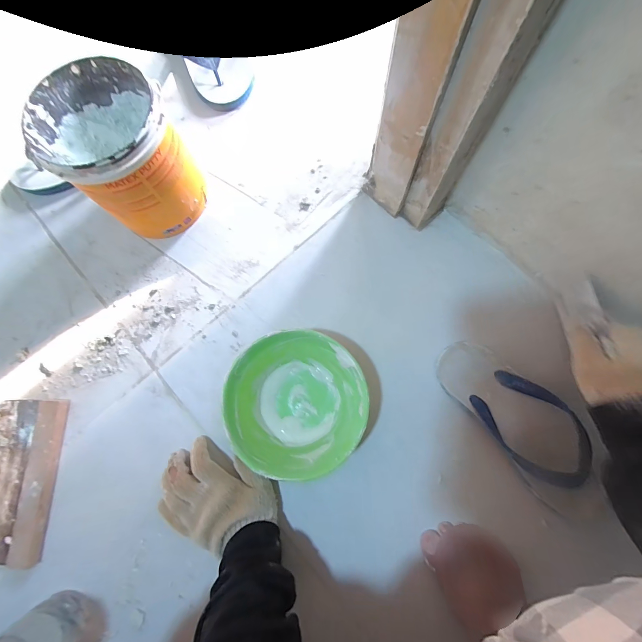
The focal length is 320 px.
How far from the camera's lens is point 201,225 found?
0.503 meters

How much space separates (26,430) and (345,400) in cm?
44.5

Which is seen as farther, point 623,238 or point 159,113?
point 159,113

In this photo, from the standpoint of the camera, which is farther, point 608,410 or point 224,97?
point 224,97

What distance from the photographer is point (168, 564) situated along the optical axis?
402 millimetres

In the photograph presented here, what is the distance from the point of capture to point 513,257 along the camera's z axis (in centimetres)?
45.5

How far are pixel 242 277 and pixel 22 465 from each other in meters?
0.394

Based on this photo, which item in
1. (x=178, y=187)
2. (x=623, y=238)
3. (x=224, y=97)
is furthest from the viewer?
(x=224, y=97)

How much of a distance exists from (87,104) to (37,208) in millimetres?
210

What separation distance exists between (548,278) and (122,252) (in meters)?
0.619

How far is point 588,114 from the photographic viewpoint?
0.878 feet

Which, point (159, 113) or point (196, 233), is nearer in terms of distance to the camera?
point (159, 113)

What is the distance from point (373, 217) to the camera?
1.640ft

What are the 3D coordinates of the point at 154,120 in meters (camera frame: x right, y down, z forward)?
(-0.186, -0.224, 0.358)

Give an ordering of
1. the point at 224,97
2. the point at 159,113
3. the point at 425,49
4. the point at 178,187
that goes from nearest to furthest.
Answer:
the point at 425,49 → the point at 159,113 → the point at 178,187 → the point at 224,97

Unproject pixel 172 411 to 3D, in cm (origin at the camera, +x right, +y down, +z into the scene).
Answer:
(-20.8, 12.7, 44.7)

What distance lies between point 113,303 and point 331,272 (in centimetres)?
33.3

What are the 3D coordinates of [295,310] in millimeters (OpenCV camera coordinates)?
(-38, -15, 470)

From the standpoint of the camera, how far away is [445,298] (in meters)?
0.475

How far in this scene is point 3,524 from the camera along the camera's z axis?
1.372 ft

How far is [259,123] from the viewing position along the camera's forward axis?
539 millimetres

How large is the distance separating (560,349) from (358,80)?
504 mm

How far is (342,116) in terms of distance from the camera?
51.7 cm
